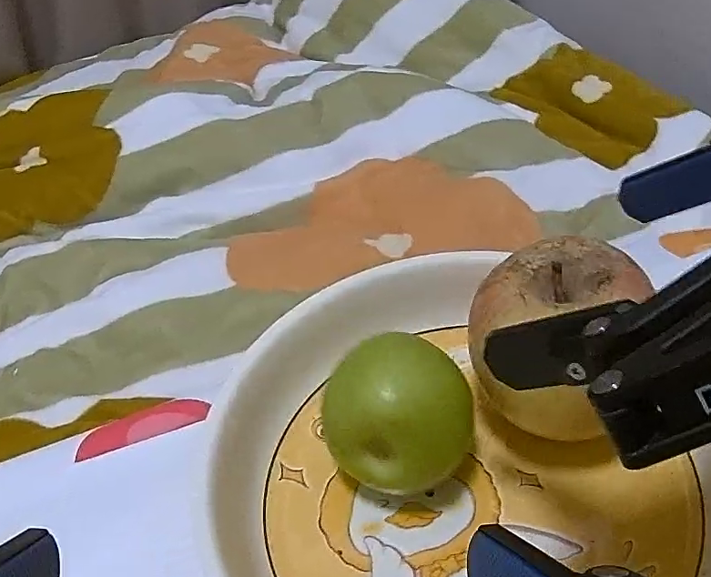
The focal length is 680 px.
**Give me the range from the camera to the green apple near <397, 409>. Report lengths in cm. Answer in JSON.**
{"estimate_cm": 21.0}

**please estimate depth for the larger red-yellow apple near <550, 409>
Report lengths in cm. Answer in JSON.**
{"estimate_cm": 21.8}

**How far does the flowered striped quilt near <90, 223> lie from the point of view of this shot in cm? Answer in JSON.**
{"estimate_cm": 69.9}

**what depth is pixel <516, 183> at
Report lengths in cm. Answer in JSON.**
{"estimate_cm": 66.1}

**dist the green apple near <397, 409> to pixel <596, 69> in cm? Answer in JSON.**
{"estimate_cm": 74.8}

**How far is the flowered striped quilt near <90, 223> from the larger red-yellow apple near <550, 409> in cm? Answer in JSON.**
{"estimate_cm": 60.6}

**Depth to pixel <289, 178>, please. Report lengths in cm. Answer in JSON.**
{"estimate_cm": 69.4}

